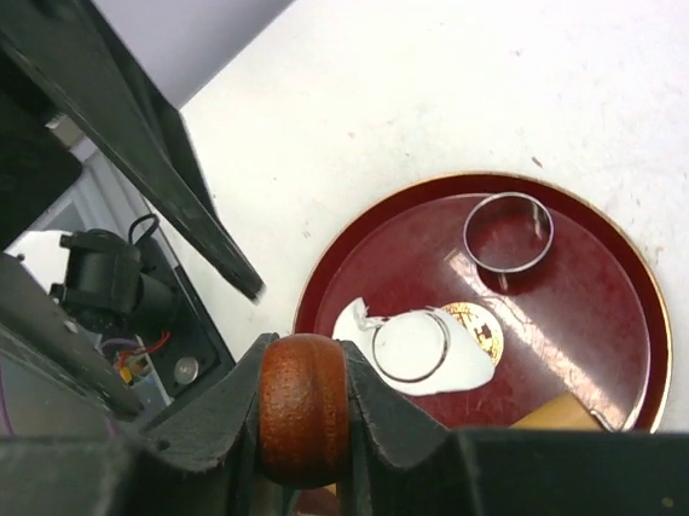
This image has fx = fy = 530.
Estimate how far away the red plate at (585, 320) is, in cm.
43.6
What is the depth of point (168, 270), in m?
0.61
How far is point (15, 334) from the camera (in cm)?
12.0
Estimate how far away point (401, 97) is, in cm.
55.9
